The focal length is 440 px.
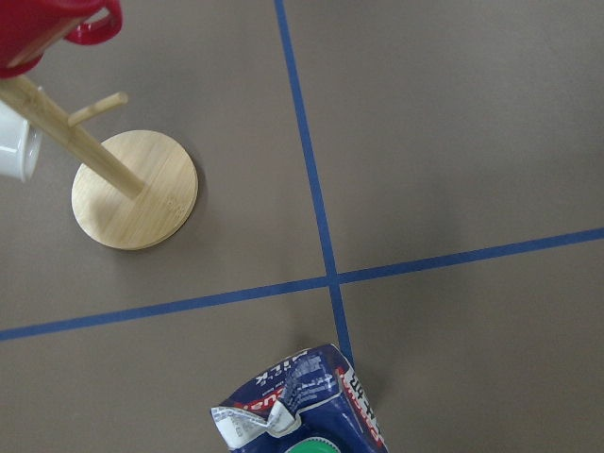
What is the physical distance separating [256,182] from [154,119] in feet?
0.450

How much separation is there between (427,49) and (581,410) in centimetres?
38.0

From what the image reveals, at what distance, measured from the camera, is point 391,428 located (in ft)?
1.242

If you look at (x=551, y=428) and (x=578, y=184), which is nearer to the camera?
(x=551, y=428)

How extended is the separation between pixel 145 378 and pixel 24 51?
11.77 inches

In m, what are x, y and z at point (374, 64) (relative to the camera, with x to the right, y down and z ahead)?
(0.078, -0.179, 0.477)

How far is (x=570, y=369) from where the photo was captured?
38.2 centimetres

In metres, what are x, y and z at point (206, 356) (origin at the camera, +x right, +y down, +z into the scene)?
(-0.089, 0.117, 0.405)

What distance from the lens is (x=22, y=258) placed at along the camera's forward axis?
443 millimetres

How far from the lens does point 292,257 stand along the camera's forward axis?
42.5cm

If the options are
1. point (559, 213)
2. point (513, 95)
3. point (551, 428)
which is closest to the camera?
point (551, 428)

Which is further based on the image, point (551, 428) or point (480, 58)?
point (480, 58)

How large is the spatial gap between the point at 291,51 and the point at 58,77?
0.268 m

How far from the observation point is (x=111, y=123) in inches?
18.84

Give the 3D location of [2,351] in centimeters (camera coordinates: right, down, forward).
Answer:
(-28.7, 11.7, 41.8)

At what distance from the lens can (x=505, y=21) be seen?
48.2 cm

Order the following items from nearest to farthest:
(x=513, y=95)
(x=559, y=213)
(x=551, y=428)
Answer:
(x=551, y=428), (x=559, y=213), (x=513, y=95)

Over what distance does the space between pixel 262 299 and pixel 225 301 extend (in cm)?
3.6

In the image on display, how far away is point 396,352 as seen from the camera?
0.395m

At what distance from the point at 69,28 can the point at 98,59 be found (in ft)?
1.153

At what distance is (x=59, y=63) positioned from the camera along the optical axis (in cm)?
50.5

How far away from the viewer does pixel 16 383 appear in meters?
0.409

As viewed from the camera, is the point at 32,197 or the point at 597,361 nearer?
the point at 597,361
